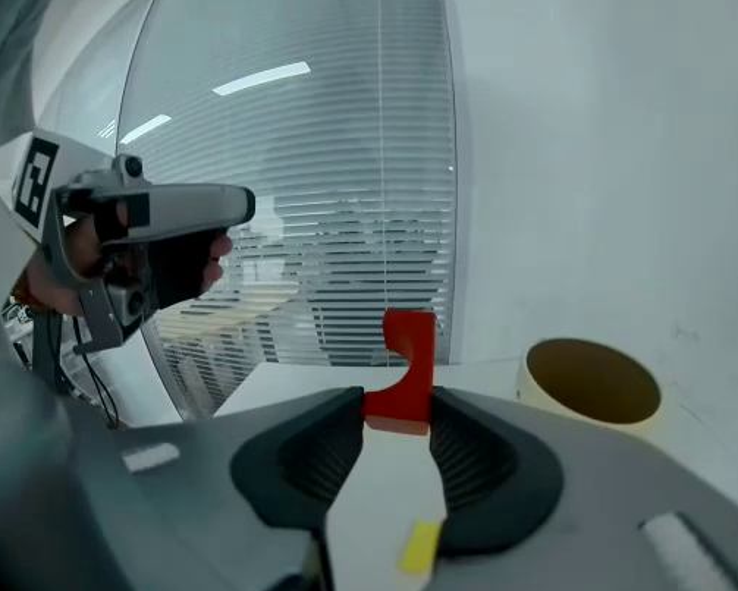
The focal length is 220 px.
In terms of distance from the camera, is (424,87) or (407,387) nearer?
(407,387)

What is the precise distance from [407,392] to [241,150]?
2.152 feet

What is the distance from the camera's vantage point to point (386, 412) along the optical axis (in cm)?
10.4

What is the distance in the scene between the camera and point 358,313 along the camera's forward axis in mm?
552

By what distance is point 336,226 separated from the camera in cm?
49.6

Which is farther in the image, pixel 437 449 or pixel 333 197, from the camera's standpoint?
pixel 333 197

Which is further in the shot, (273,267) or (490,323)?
(273,267)

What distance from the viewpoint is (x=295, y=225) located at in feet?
1.664

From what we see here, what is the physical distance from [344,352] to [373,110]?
0.599 metres

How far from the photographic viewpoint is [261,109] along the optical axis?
0.429 m

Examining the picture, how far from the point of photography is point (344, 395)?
10.3 cm

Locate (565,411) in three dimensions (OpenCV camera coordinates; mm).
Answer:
(168, 107, 140)

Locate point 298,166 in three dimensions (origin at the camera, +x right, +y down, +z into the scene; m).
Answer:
(-0.172, -0.297, 0.464)

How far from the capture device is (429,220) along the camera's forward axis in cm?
46.2

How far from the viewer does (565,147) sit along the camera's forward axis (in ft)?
1.054

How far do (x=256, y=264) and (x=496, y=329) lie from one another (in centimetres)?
62.4

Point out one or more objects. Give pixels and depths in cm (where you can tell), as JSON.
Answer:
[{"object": "red block", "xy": [418, 382], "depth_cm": 10.6}, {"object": "small yellow block", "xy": [423, 546]}, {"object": "container", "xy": [594, 383], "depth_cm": 21.6}]

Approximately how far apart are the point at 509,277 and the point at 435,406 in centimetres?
45.4
